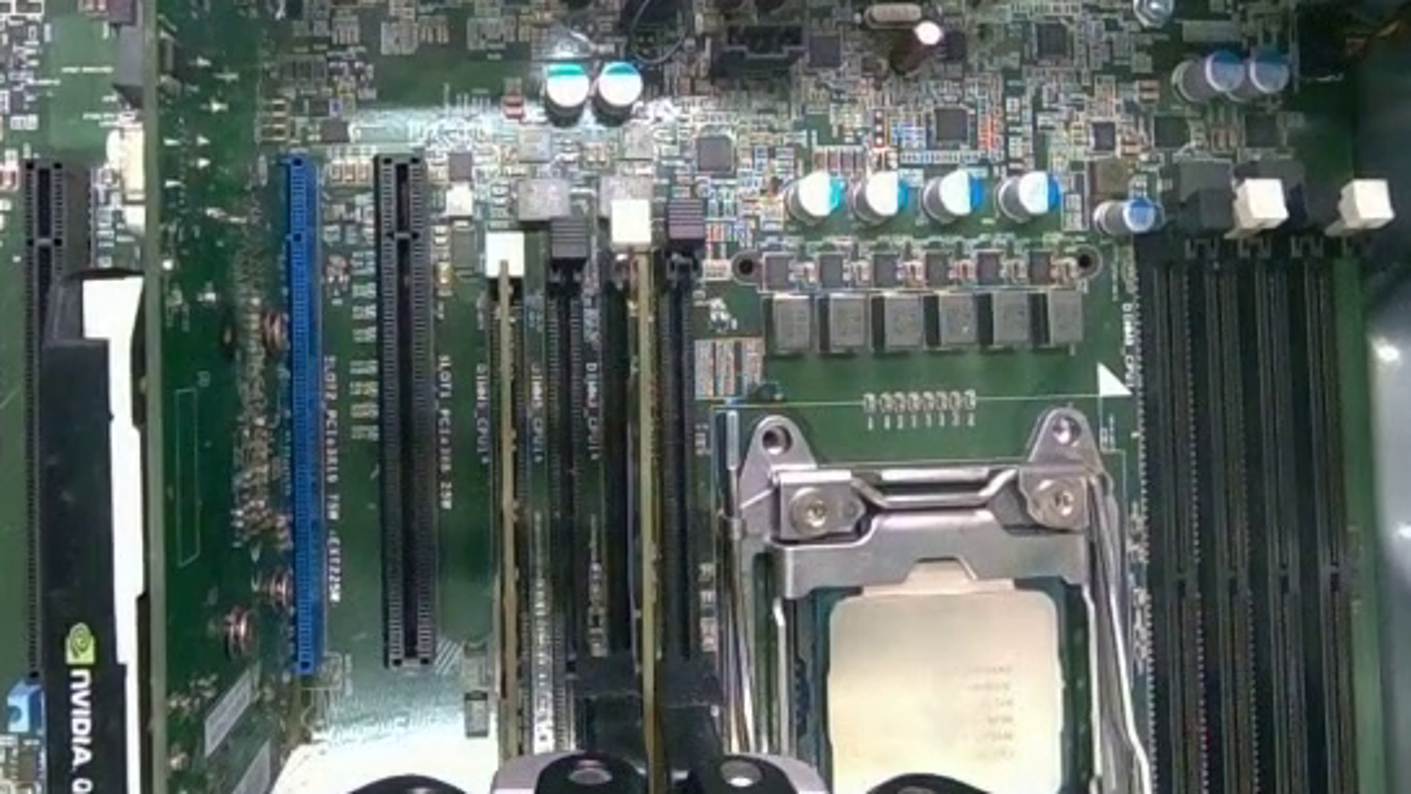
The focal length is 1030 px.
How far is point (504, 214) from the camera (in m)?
0.190
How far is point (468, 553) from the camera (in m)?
0.187
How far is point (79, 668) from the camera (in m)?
0.116
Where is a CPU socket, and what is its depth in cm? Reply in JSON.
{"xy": [945, 668], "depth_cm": 18.5}
